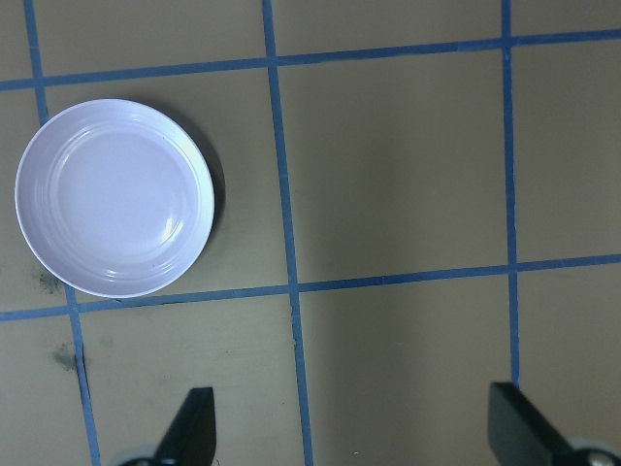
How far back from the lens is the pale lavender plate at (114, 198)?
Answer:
Approximately 473 millimeters
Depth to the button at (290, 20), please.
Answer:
I can't spot any button.
